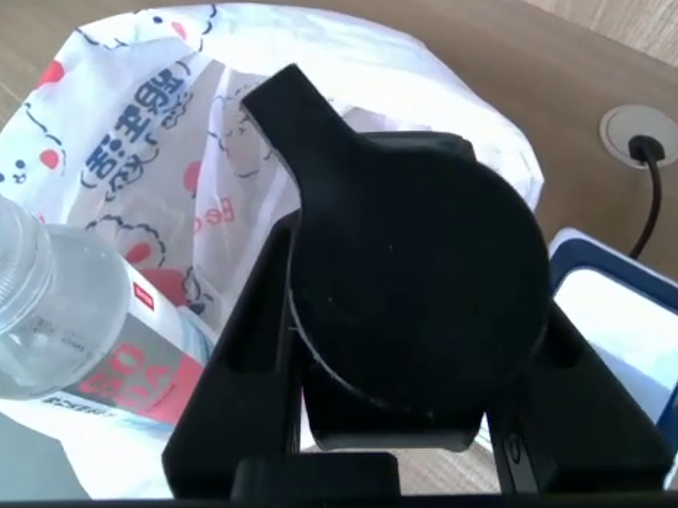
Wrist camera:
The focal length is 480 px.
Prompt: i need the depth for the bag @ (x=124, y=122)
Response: about 0.333 m

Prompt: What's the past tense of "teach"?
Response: The past tense of "teach" is "taught".

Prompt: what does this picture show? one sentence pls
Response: It's a close-up from a gripper camera, with a large dark object in front of a printed plastic bag and a labelled bottle.

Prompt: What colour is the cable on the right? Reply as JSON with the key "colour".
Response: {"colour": "black"}

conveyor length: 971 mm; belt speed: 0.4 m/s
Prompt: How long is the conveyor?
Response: The conveyor is 971 mm long.

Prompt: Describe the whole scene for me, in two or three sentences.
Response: A black gripper holding or hovering with a dark rounded object fills the middle of the view. Behind it is a white plastic bag with cartoon prints, with a clear bottle with a red and white label on the left. On the right are a blue-and-white item and a black cable coming out of a round fitting in a brown surface.

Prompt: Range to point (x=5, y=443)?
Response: about 0.313 m

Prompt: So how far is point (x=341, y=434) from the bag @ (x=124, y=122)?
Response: about 0.314 m

